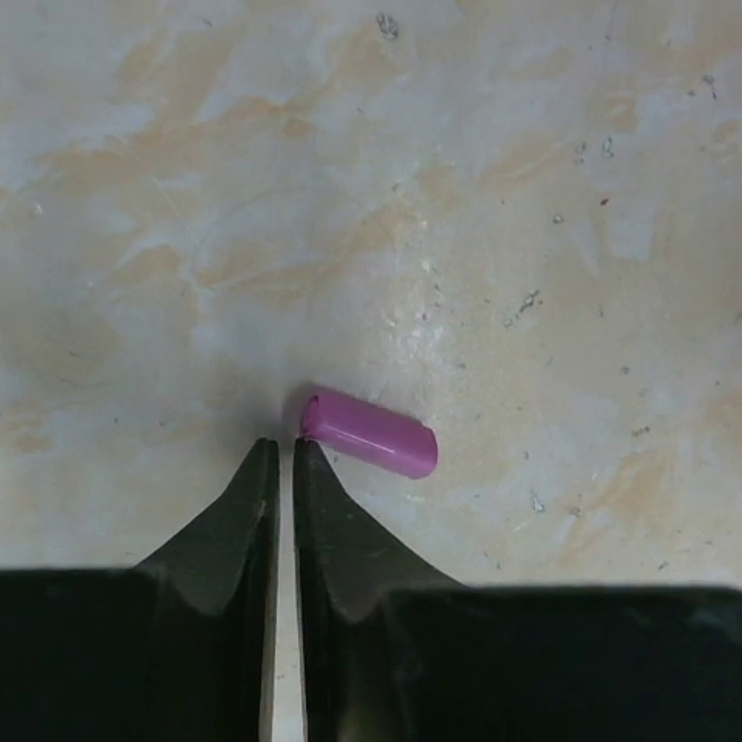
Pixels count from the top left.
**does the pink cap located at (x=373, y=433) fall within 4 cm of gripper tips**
yep

